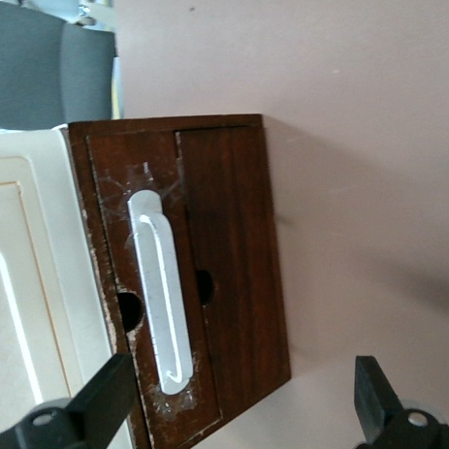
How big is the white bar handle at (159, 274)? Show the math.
Actual size: about 20.8 cm
Opposite edges: (144, 190), (180, 391)
Size in pixels = sqrt((180 - 144)^2 + (391 - 190)^2) = 204 px
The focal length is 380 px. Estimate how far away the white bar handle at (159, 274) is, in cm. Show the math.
Depth = focal length * actual size / size in pixels = 380 * 20.8 / 204 = 38.7 cm
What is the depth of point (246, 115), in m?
0.417
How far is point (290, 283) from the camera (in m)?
0.467
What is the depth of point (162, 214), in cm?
36.1
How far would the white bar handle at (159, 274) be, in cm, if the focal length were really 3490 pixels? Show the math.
Depth = focal length * actual size / size in pixels = 3490 * 20.8 / 204 = 355.8 cm
